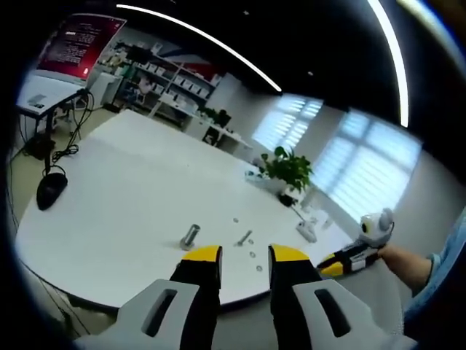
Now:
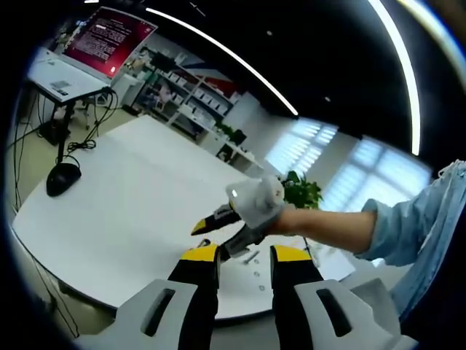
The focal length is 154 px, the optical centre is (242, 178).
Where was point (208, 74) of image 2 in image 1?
[186, 59]
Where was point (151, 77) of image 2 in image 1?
[128, 71]
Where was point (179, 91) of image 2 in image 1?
[159, 81]
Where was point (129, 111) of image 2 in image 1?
[110, 109]
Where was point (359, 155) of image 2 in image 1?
[347, 127]
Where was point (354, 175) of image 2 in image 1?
[344, 147]
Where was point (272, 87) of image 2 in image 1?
[253, 66]
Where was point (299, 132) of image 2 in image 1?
[284, 108]
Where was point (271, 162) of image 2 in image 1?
[258, 140]
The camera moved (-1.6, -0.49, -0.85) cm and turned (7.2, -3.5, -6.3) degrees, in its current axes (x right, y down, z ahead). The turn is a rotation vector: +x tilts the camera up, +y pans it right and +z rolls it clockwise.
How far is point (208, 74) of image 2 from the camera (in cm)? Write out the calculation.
Match in image 1: (186, 59)
Lens distortion: too large to triangulate
Estimated depth ~ 479.1 cm
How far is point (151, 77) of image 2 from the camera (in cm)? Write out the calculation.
Match in image 1: (128, 71)
Lens distortion: too large to triangulate
Estimated depth ~ 286.8 cm
